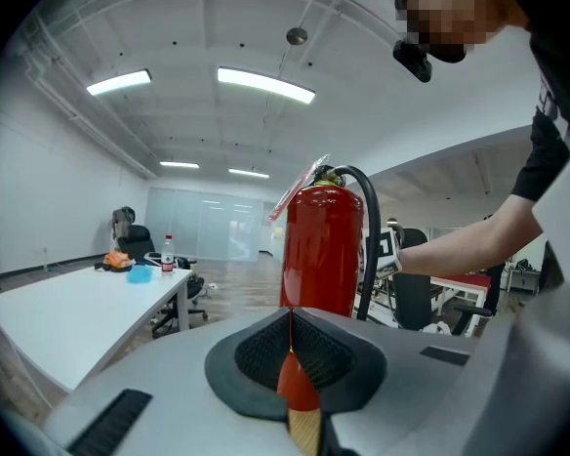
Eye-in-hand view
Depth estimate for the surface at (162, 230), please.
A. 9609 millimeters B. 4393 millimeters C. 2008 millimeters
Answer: B.
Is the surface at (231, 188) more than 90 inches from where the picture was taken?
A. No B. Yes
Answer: B.
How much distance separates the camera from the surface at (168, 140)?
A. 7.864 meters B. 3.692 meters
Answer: B.
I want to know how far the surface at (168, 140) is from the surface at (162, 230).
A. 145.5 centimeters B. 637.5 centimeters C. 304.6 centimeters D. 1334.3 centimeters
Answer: C.
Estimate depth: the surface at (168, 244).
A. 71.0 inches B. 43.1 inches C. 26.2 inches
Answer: C.
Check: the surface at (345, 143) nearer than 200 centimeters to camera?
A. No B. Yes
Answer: A.
